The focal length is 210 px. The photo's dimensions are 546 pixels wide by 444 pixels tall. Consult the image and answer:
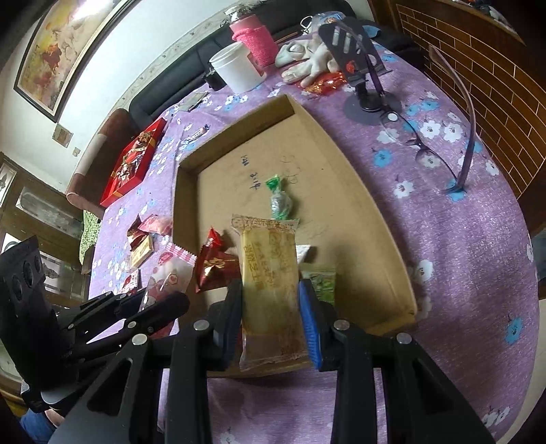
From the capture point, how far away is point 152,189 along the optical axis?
1.346 ft

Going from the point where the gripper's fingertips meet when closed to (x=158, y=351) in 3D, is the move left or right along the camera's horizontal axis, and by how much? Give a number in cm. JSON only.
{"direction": "left", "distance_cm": 4.5}

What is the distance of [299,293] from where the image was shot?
11.9 cm

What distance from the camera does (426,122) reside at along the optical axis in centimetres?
16.6

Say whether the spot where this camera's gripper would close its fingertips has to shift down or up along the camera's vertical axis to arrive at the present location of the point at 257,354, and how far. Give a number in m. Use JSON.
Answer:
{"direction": "down", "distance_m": 0.032}

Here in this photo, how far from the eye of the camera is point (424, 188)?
15.8 centimetres

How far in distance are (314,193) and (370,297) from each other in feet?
0.380

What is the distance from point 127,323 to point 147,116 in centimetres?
183.1

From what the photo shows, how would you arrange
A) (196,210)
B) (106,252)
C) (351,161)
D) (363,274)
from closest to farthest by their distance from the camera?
(363,274), (351,161), (196,210), (106,252)

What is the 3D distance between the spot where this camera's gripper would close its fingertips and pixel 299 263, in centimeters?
5.0

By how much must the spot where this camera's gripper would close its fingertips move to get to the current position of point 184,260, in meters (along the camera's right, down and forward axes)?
(-0.065, -0.013, 0.015)

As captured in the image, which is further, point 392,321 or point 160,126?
point 160,126

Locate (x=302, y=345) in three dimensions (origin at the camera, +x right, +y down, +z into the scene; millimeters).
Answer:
(18, 67, 107)

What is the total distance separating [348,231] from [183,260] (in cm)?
14.0

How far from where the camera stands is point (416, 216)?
15.3 cm

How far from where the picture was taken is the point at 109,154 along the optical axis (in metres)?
1.235

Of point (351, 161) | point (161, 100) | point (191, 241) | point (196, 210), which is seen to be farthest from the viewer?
point (161, 100)

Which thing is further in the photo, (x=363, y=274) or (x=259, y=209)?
(x=259, y=209)

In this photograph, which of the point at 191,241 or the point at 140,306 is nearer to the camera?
the point at 140,306

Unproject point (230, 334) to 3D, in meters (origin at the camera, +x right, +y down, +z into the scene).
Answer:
(-0.017, 0.043, 0.077)

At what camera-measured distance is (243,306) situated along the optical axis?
108mm

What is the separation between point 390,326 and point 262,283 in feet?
0.308

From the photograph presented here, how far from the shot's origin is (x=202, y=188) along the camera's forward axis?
30.7 cm

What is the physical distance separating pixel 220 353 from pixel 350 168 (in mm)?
161

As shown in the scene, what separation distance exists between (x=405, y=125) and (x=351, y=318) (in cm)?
21.7

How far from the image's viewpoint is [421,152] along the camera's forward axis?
0.553 feet

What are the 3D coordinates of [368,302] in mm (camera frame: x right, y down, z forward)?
(78, 58, 149)
